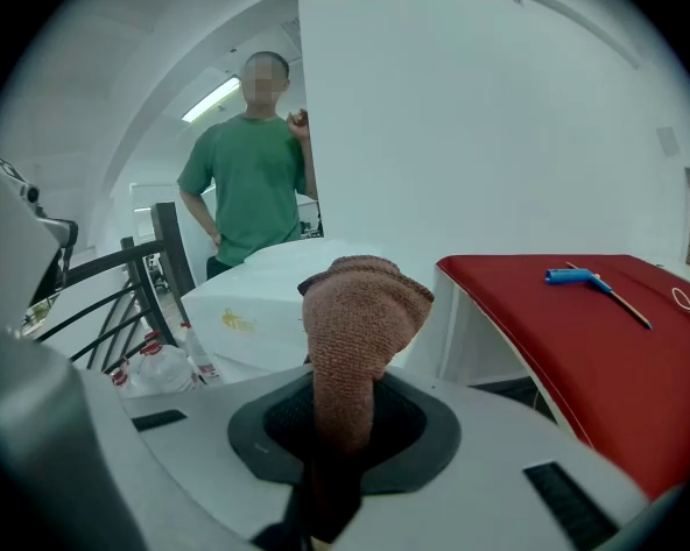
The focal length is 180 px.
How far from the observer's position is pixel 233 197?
0.548 metres

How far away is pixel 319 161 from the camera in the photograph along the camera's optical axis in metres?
0.517

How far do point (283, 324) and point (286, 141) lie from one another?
69.3cm

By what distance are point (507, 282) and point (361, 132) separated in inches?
22.64

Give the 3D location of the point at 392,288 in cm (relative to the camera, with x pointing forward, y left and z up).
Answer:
(9.1, -2.5, -0.7)

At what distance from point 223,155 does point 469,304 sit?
3.273 ft

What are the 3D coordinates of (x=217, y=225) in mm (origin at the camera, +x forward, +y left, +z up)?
(604, 512, 202)

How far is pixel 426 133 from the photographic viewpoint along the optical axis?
0.417 metres

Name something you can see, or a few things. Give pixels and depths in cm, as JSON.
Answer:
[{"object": "cloth", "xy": [363, 309], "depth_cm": 7.9}]

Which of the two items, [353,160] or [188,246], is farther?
[188,246]

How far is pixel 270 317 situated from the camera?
6.43 inches

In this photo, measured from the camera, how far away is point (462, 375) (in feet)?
1.990

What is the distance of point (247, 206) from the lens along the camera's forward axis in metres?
0.566

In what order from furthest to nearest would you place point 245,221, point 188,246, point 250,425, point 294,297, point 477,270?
point 188,246 → point 245,221 → point 477,270 → point 294,297 → point 250,425

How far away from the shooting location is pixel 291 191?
64.8 cm

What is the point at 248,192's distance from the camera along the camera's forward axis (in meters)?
0.551

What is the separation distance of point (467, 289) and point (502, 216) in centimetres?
31.6
